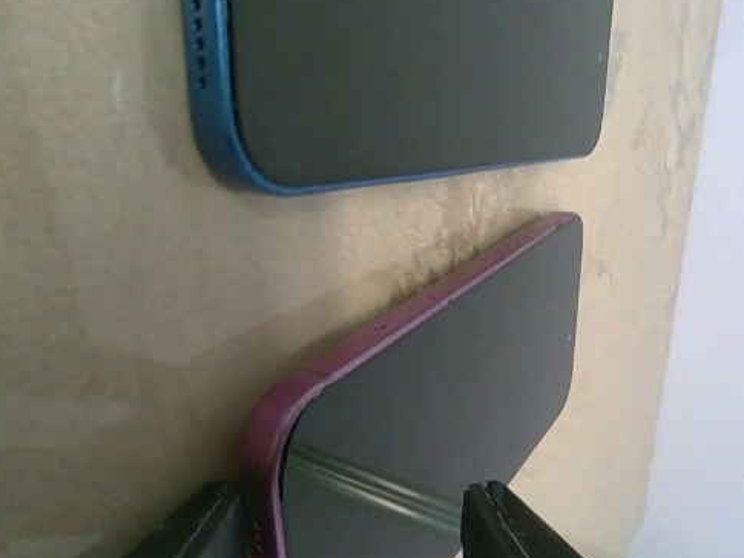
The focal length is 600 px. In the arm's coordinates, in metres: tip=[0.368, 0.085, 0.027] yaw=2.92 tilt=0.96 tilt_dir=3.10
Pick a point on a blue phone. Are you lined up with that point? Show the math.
Blue phone: pixel (411, 49)
Where the gripper would land if lowered vertically: (315, 497)
Gap right in the picture ≈ 0.028 m
Gap up in the picture ≈ 0.071 m
Picture right, in the arm's axes = (cos(yaw), sin(yaw)) = (cos(2.92), sin(2.92)) = (-0.976, 0.220)
Picture up, in the arm's axes = (-sin(yaw), cos(yaw)) = (-0.220, -0.976)
Move = gap right · picture right + gap up · picture up = 0.028 · (-0.976, 0.220) + 0.071 · (-0.220, -0.976) = (-0.043, -0.063) m
Target = tip + move = (0.368, 0.085) + (-0.043, -0.063) = (0.325, 0.022) m
Distance to move = √((-0.043)² + (-0.063)²) = 0.076 m
Lined up (within 0.02 m)? 0.076 ≥ 0.02, so no
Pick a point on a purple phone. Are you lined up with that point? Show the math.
Purple phone: pixel (457, 356)
Where the gripper would land if lowered vertically: (315, 497)
Gap right in the picture ≈ 0.050 m
Gap up in the picture ≈ 0.008 m
Picture right, in the arm's axes = (cos(yaw), sin(yaw)) = (cos(2.92), sin(2.92)) = (-0.976, 0.220)
Picture up, in the arm's axes = (-sin(yaw), cos(yaw)) = (-0.220, -0.976)
Move = gap right · picture right + gap up · picture up = 0.050 · (-0.976, 0.220) + 0.008 · (-0.220, -0.976) = (-0.051, 0.003) m
Target = tip + move = (0.368, 0.085) + (-0.051, 0.003) = (0.317, 0.088) m
Distance to move = √((-0.051)² + 0.003²) = 0.051 m
Lined up (within 0.02 m)? 0.051 ≥ 0.02, so no
